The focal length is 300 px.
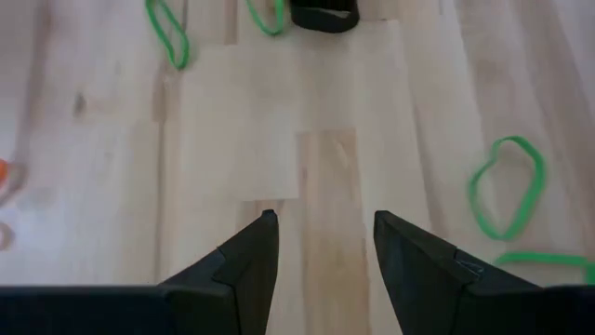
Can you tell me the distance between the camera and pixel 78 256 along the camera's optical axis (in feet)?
0.681

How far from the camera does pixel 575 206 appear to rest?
0.198 metres

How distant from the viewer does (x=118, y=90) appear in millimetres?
238

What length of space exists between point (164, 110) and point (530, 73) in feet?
0.911

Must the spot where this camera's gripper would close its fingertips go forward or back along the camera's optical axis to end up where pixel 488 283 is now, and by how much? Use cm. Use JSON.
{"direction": "back", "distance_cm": 5.2}

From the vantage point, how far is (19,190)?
0.727 ft

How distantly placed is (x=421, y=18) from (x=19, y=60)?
0.333m

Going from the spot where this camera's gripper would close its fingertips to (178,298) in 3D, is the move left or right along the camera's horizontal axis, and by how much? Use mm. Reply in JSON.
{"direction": "left", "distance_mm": 25}

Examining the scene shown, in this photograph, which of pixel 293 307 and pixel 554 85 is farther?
pixel 554 85

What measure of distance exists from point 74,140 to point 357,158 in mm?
215

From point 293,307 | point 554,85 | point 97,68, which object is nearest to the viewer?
point 293,307

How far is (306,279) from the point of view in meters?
0.196

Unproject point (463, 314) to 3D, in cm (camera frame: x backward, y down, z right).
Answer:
(-5.8, 2.8, 3.2)

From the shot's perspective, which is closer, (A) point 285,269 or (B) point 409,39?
(A) point 285,269

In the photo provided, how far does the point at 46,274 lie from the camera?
0.206 meters

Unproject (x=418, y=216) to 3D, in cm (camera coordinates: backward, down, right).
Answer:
(-20.2, 3.1, 8.0)

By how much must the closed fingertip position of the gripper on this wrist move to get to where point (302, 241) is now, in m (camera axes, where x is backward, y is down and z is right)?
(-0.093, 0.029, -0.008)

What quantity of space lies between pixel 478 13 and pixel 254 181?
22.0 cm

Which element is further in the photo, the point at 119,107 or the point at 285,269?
the point at 119,107

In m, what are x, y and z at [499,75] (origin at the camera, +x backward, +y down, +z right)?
(-0.223, -0.071, 0.149)

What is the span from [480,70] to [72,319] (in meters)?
0.267

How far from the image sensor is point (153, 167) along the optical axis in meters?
0.220

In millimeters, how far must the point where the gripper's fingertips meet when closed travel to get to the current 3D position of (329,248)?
97

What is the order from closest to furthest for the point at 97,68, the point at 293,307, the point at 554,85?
the point at 293,307
the point at 554,85
the point at 97,68

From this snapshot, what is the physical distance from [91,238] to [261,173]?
12.8 centimetres

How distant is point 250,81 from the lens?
0.766 ft

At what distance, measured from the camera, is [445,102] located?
0.722 feet
